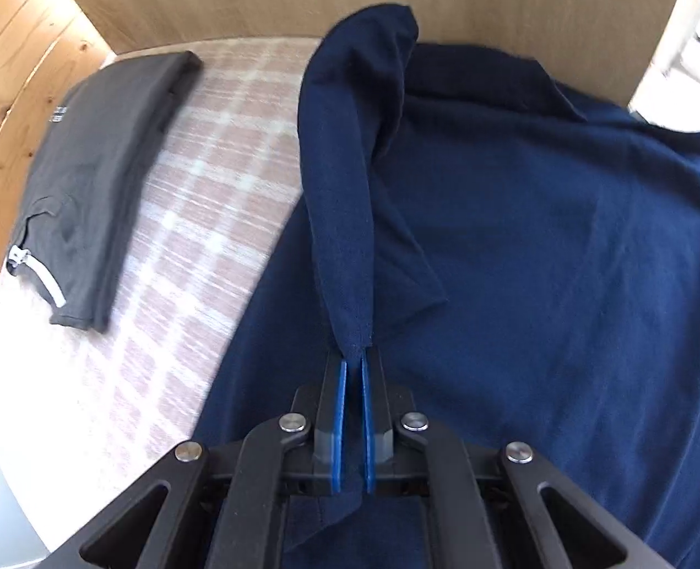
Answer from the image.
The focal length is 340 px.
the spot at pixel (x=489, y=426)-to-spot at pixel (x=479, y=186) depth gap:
1.0 in.
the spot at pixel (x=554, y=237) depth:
6.0 in.
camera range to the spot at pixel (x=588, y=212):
5.9 in.
